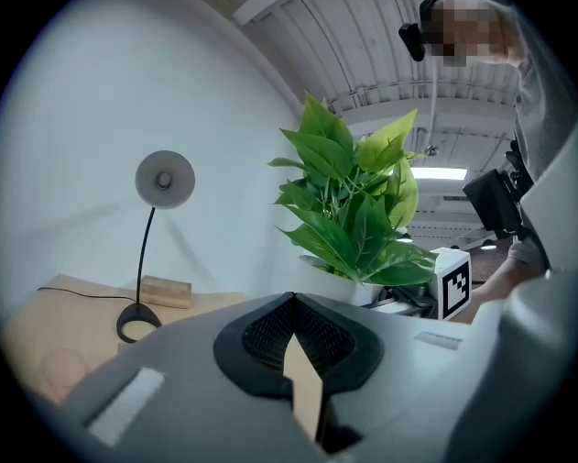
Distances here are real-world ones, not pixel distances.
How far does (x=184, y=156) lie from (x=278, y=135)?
0.847 m

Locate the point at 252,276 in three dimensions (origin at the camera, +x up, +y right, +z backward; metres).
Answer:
(-0.321, -0.262, -0.946)

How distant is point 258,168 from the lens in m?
0.944

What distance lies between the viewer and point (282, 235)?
1.193 metres

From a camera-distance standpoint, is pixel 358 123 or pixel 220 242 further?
pixel 358 123

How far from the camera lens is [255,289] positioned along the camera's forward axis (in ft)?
3.171

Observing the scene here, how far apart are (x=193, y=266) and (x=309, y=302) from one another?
746 millimetres

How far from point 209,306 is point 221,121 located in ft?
3.366

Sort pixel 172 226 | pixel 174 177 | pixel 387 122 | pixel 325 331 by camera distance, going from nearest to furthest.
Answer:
pixel 325 331
pixel 174 177
pixel 172 226
pixel 387 122

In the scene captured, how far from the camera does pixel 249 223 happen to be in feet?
3.005

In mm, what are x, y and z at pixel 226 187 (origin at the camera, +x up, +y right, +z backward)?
(260, -369, -758)

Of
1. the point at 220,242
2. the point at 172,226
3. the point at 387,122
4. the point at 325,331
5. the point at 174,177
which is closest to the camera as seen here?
the point at 325,331

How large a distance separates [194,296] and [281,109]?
64.79 inches

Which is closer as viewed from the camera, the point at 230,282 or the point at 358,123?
the point at 230,282

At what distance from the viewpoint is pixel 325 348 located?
2.70 inches

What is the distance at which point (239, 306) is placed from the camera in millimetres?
85

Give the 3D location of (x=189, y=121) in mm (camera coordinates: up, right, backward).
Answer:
(574, -525, -514)

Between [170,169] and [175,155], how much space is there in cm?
5.6

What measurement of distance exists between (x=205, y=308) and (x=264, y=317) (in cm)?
65.0

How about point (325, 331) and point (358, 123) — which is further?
point (358, 123)

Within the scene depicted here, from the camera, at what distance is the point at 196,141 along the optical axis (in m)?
0.574

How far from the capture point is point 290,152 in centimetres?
123.6

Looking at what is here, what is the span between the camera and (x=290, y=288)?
1007mm
